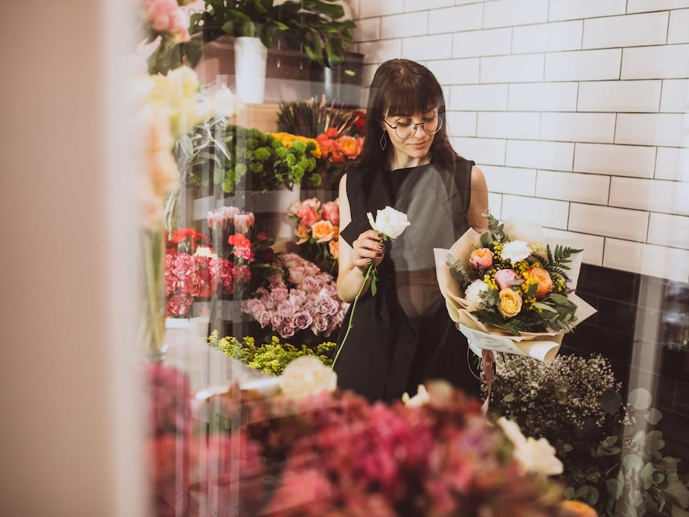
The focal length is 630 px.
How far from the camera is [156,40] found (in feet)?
3.10

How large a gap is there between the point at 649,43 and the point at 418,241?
52 centimetres

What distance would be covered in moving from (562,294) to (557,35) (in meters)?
0.44

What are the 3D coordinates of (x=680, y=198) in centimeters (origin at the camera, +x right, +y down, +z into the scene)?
(59, -11, 108)

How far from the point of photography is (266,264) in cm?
106

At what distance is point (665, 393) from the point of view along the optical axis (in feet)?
3.68

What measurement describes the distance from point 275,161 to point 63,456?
61 centimetres

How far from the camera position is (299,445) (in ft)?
3.08

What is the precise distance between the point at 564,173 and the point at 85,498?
38.7 inches

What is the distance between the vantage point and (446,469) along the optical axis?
0.86m

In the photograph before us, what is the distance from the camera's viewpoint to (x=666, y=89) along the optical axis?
1059 mm

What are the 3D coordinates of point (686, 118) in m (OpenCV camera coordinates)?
(0.59, -0.24, 1.06)

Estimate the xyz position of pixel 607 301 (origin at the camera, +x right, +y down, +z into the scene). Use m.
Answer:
(0.47, 0.08, 1.10)

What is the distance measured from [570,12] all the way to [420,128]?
0.33 m

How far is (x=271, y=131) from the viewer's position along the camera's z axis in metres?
1.04

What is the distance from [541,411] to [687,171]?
49 cm

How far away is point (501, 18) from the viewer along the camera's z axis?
1080mm

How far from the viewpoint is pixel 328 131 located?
3.52 ft
